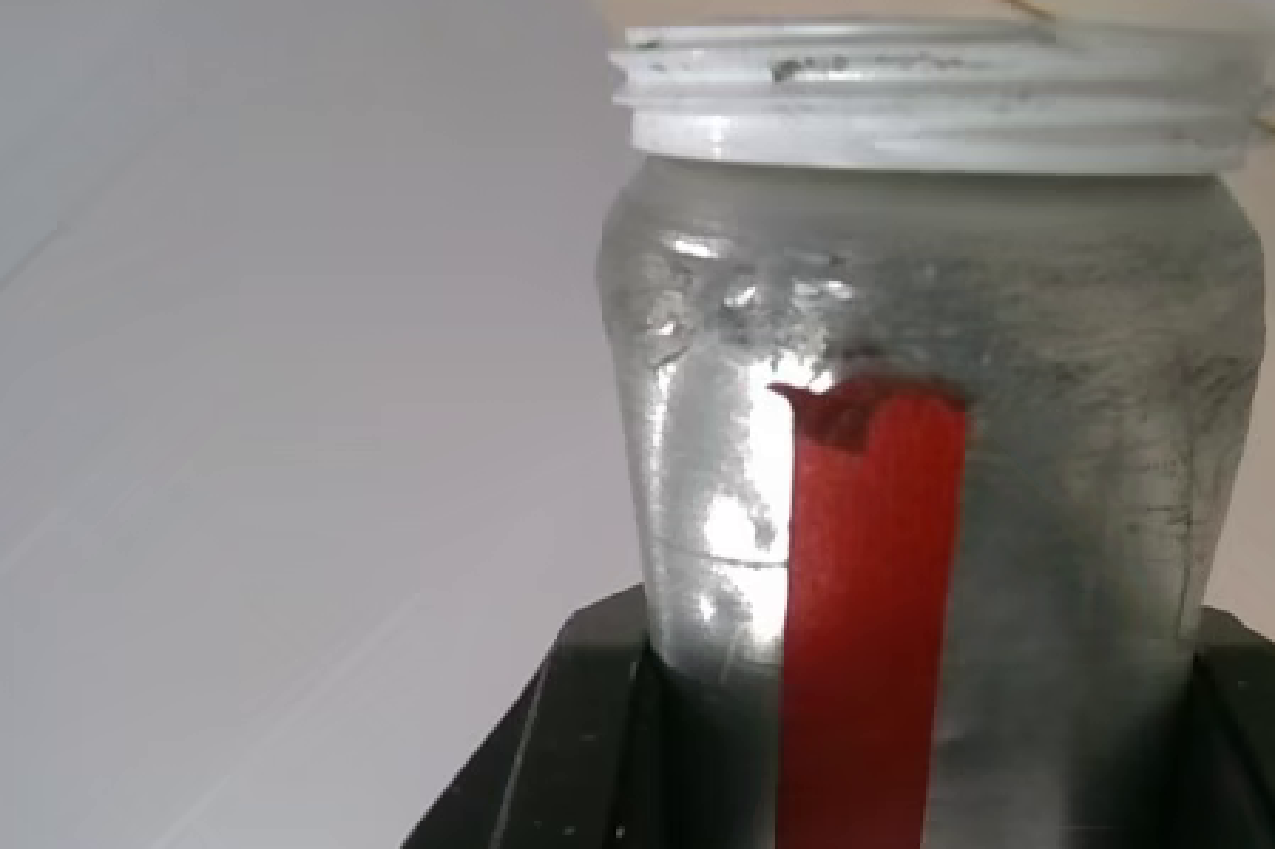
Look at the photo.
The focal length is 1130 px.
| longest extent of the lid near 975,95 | 38 millimetres |
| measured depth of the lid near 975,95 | 59 millimetres |
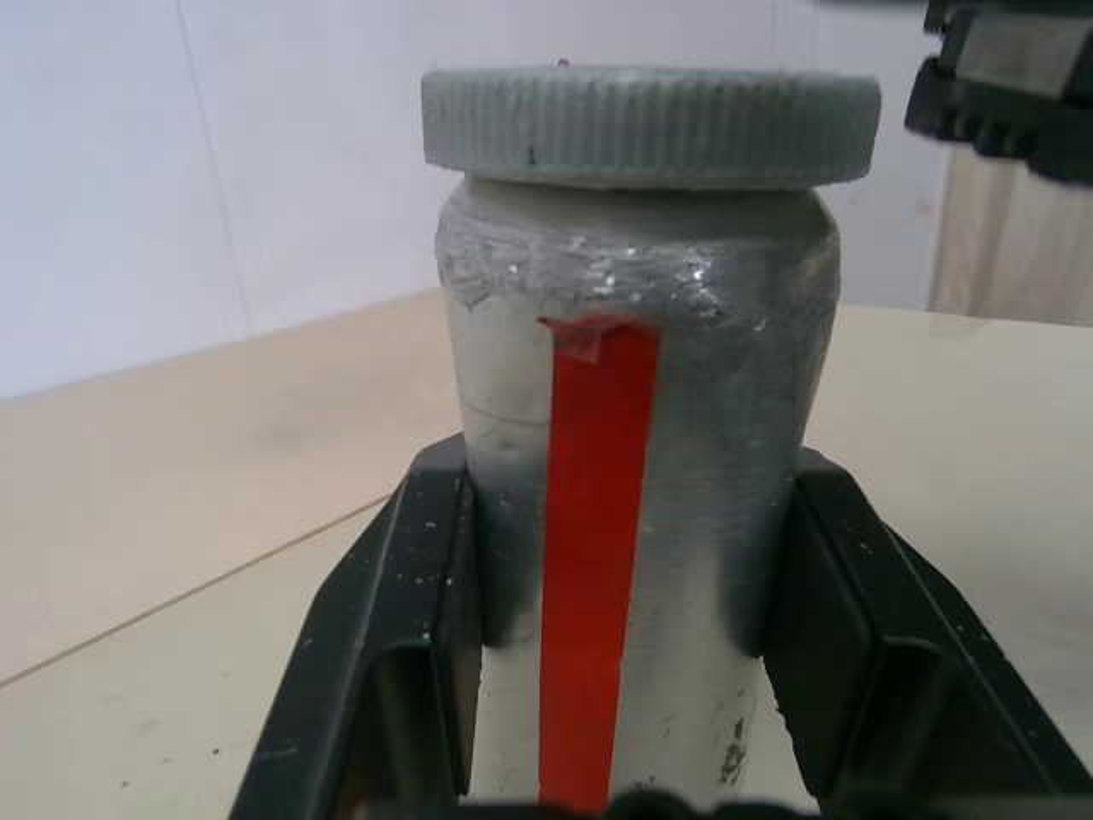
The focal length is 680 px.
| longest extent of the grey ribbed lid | 43 millimetres |
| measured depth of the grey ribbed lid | 56 millimetres |
